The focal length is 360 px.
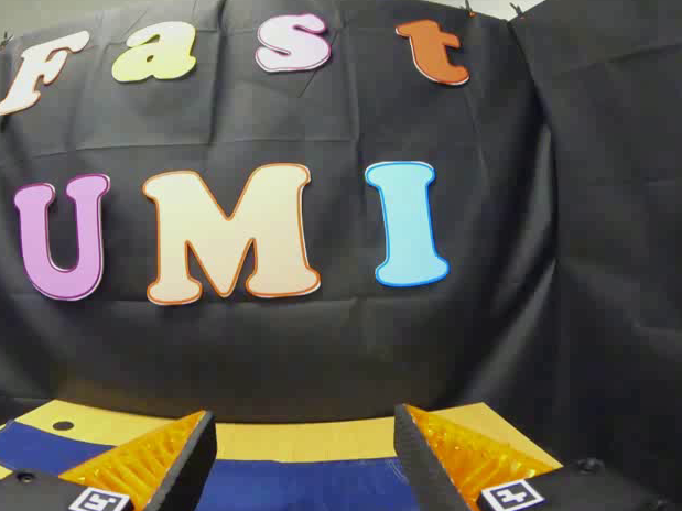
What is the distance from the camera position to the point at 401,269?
76.7 cm

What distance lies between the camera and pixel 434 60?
848 mm

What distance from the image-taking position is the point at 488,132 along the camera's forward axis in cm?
84.4

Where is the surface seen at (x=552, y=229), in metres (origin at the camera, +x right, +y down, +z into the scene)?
(0.602, -0.082, 0.868)

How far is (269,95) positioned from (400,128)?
12.86 inches

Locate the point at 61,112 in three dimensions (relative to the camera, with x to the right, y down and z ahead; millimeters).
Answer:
(-662, -399, 579)

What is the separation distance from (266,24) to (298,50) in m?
0.147

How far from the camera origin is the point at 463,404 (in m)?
0.818

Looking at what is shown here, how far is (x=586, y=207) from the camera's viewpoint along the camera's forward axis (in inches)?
30.59

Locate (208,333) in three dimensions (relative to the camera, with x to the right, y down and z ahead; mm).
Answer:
(-273, 185, 681)

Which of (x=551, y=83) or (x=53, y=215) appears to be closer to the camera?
(x=53, y=215)

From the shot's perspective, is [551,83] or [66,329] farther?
[551,83]

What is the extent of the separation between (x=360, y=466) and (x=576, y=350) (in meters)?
0.697

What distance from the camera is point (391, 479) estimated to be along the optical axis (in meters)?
0.449

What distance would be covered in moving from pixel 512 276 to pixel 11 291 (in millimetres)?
1200

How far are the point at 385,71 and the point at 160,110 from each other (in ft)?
1.892

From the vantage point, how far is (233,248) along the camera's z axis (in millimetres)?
688

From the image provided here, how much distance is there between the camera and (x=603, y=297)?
72.6 centimetres

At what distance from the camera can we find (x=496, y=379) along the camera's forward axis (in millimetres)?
829

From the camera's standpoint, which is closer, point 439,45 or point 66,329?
point 66,329

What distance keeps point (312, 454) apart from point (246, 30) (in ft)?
3.815
